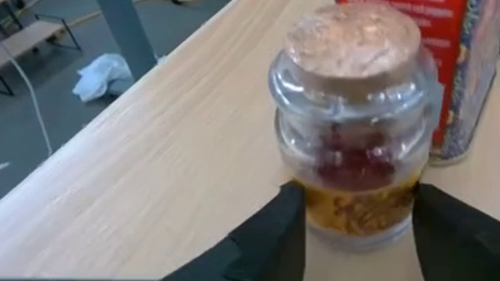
Question: After turning this image 90 degrees to the right, is the cork lid in the bottom or top half?
Answer: Bottom.

Question: Does hugging the right side of the frame give less or more clearance from the cork lid than hugging the left side?
Answer: Less.

